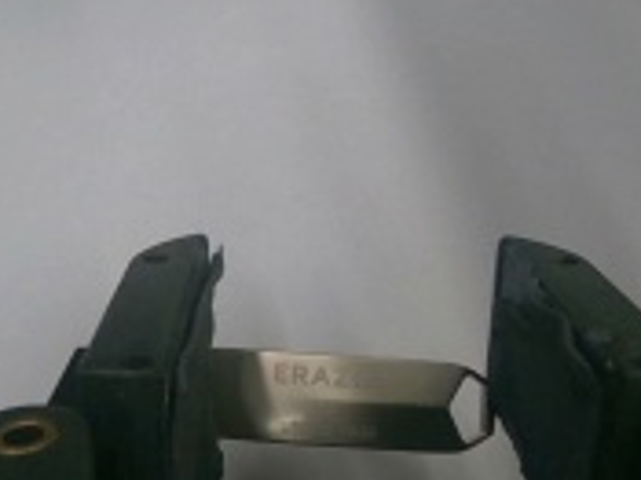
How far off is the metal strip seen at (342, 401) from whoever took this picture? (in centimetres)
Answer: 9.4cm
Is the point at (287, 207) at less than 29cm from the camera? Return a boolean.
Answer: true
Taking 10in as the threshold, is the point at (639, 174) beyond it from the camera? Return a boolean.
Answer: false
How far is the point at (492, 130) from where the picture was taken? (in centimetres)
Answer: 15.9cm
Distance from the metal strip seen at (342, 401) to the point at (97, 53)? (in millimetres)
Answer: 99mm
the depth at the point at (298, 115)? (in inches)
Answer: 6.1in
